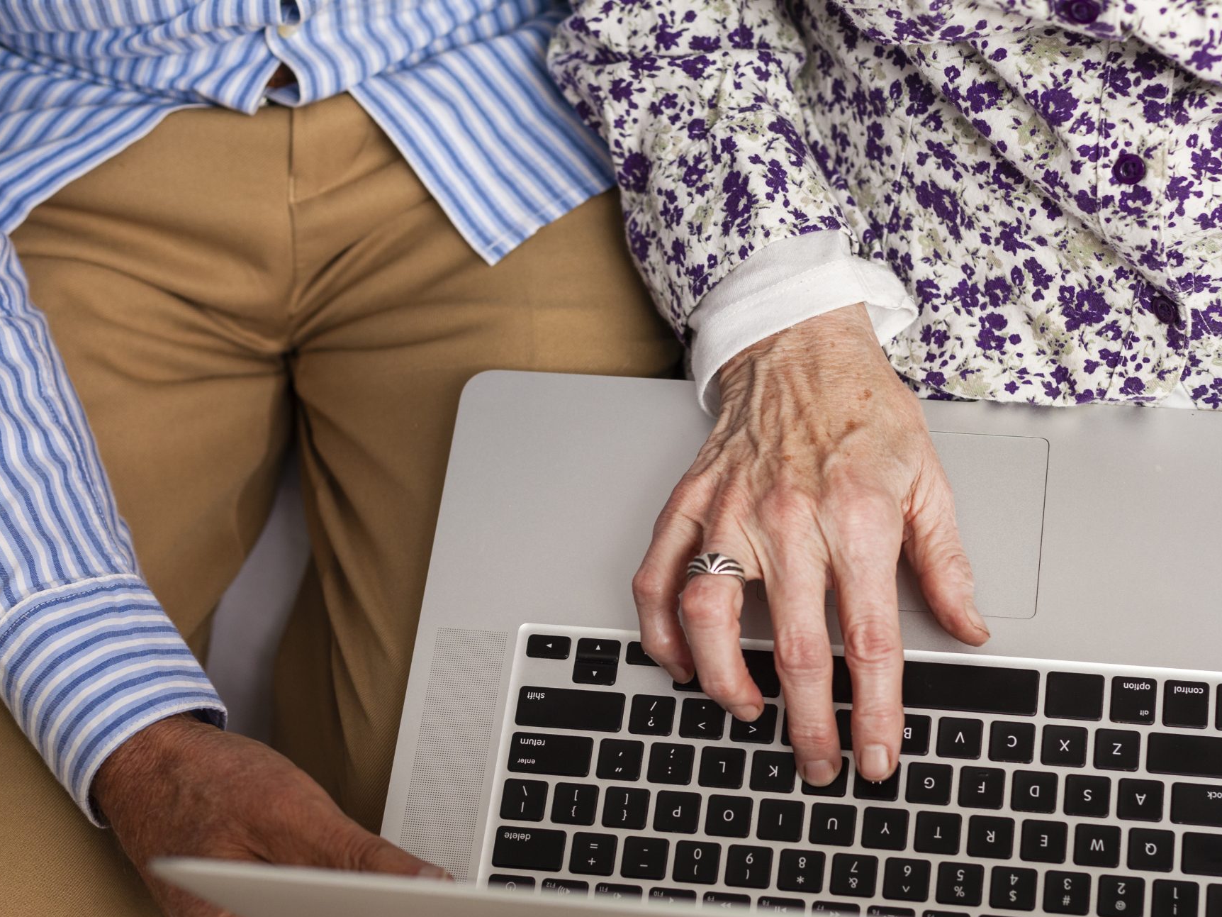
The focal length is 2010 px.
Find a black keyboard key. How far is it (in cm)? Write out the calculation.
Position in the image: (970, 688)
Edge pixels: (846, 699), (1038, 693)
Size in pixels = sqrt((1038 - 846)**2 + (699 - 693)**2) = 192 px
Physical size ~ 6.5 cm
Depth = focal length * physical size / size in pixels = 2010 * 6.5 / 192 = 68.0 cm
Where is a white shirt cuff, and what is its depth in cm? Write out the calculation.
Position in the image: (789, 300)
Edge pixels: (694, 335), (886, 265)
Size in pixels = sqrt((886 - 694)**2 + (335 - 265)**2) = 204 px
Physical size ~ 7.8 cm
Depth = focal length * physical size / size in pixels = 2010 * 7.8 / 204 = 76.9 cm
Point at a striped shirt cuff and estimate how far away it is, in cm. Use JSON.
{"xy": [93, 674], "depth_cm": 71.7}
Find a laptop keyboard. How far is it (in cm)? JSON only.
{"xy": [909, 839], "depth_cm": 66.8}
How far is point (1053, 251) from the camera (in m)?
0.75
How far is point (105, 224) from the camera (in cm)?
85.3
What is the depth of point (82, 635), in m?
0.72
